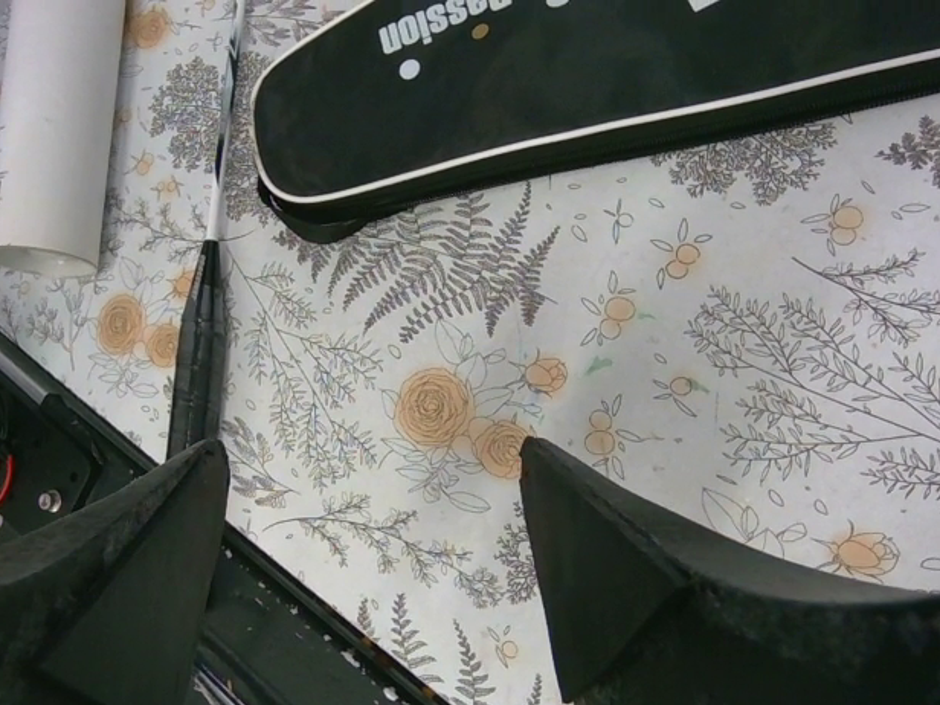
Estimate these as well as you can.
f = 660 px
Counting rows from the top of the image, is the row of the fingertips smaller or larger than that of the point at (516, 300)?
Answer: The row number is larger for the fingertips.
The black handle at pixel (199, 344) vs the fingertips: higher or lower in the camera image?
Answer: In the camera image, the black handle at pixel (199, 344) appears higher than the fingertips.
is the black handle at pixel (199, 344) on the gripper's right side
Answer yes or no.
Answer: No.
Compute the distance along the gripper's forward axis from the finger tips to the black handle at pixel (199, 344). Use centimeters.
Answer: It's 16.4 cm.
